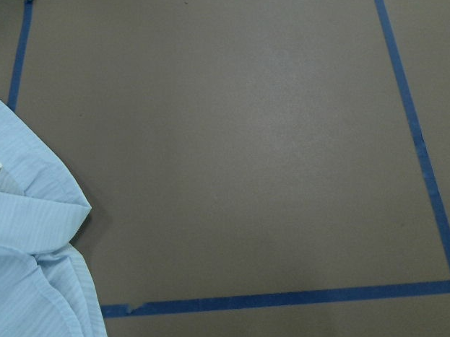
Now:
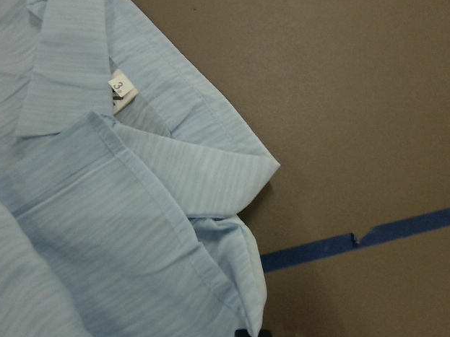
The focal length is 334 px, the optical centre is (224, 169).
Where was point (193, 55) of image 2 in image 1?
[68, 152]
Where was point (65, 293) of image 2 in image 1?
out of view
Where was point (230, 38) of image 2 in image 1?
[97, 143]
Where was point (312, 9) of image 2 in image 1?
[162, 128]
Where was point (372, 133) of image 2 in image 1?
[167, 233]
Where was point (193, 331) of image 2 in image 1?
out of view
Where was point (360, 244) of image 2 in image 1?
[130, 314]
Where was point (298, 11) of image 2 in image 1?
[151, 128]
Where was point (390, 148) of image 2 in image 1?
[175, 247]
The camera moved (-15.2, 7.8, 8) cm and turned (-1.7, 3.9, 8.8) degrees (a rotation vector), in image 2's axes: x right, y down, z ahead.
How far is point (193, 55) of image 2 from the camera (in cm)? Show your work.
In image 1: (68, 152)
Lens distortion: small
Without the rotation = (68, 152) rotated by (1.7, -3.9, -8.8) degrees = (38, 168)
Disparity in x = 38 - 193 = -155 px
Pixels from centre = 38 - 224 = -186 px
Depth = (focal length * move right - pixels from centre * move ahead) / disparity = (334 * (-15.2) - (-186) * 8) / (-155) = (-5076.8 - (-1488)) / (-155) = -3588.8 / (-155) = 23.2 cm
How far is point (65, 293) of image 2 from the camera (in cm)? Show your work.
In image 1: out of view, so can't triangulate
Estimated depth ~ 17.8 cm
